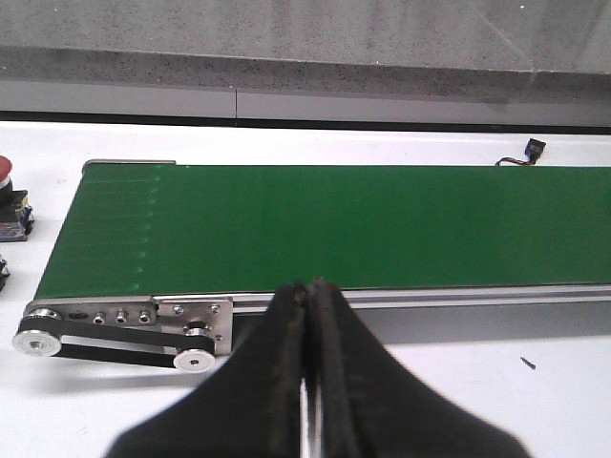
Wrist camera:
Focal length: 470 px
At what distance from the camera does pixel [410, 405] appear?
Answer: 64mm
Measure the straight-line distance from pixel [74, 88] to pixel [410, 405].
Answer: 596mm
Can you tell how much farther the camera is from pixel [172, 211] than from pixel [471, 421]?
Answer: 319mm
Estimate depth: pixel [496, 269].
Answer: 363mm
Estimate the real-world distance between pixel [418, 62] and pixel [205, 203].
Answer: 339mm
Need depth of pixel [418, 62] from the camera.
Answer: 577mm
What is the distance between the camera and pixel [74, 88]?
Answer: 558mm
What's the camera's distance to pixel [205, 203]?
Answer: 390mm
